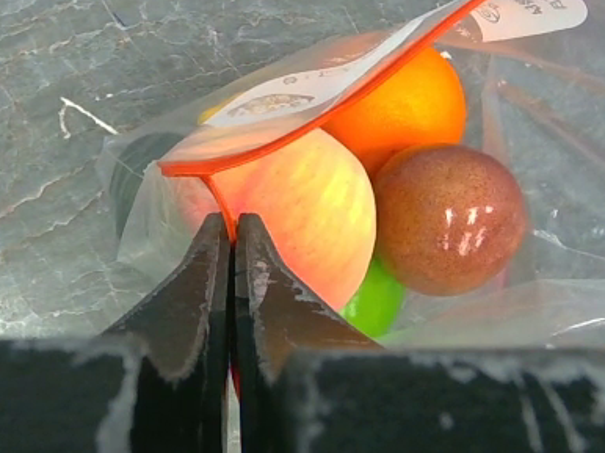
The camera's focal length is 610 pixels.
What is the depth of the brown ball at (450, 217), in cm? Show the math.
Real size ≈ 5.7 cm
Edge pixels: (447, 147), (455, 294)
Apparent size = √((455 − 447)² + (294 − 147)²) = 147 px
Depth = focal length × real size ÷ apparent size = 610 × 5.7 ÷ 147 = 23.7 cm
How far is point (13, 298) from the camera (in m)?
0.330
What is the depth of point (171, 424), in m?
0.047
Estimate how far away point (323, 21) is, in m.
0.407
